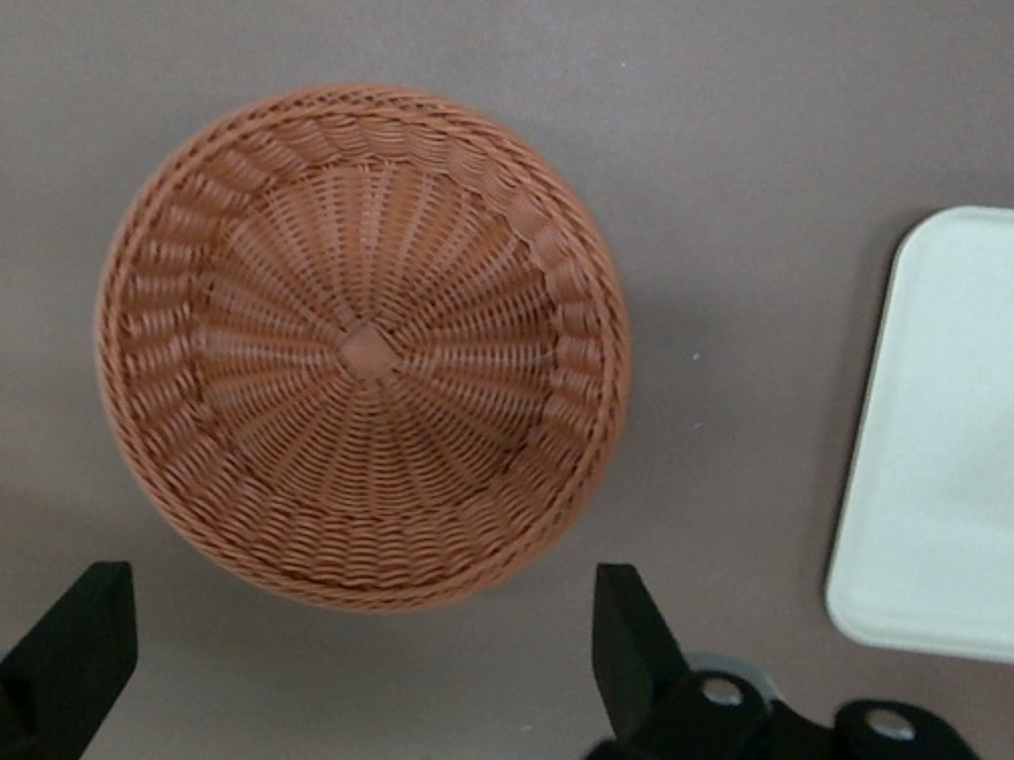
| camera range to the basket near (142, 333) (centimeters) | 44.9 |
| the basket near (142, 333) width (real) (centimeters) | 29.1 |
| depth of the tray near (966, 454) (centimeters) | 45.4 |
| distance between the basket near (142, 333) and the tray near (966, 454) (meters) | 0.484 |
